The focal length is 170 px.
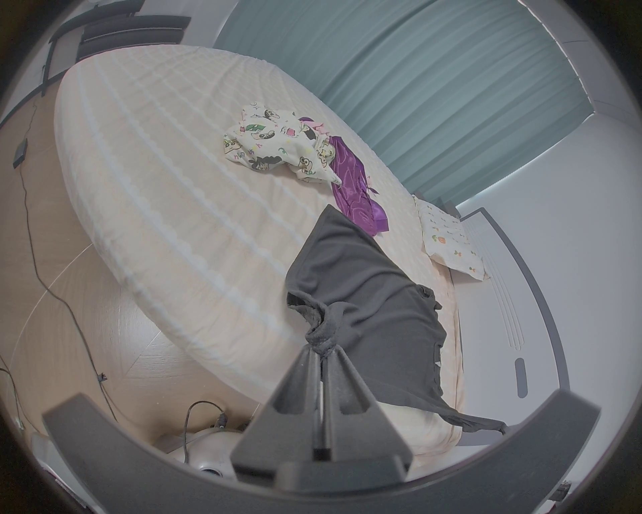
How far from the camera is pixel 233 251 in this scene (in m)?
0.225

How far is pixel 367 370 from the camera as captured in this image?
0.866ft

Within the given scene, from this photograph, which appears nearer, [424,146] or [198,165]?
[198,165]

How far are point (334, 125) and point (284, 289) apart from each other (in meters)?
1.001

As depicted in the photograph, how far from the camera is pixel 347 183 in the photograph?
1.507 ft

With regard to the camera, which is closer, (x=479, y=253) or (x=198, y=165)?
(x=198, y=165)

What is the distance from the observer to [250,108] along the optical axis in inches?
14.10

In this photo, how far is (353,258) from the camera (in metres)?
0.378

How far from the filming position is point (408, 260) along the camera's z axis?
1.935 feet

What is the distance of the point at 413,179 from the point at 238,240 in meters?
1.745

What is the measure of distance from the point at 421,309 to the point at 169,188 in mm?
674

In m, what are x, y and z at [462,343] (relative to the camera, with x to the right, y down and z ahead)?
(0.643, 0.388, 0.596)

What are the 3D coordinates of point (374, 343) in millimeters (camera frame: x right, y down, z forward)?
(106, 168, 310)

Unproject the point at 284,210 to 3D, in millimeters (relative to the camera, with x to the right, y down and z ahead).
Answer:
(-68, -89, 320)

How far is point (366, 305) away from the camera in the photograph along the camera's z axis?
0.336 meters

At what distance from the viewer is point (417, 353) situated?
1.274ft

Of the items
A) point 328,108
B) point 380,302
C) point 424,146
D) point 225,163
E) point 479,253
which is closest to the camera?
point 225,163

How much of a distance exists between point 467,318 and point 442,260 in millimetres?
318

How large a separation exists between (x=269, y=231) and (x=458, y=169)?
5.943 feet

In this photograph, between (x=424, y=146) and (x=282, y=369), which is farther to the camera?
(x=424, y=146)

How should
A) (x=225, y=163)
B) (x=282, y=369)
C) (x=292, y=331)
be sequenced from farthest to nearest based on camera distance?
(x=225, y=163), (x=292, y=331), (x=282, y=369)

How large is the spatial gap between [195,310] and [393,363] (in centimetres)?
37.2

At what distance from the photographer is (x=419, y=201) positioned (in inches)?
45.08
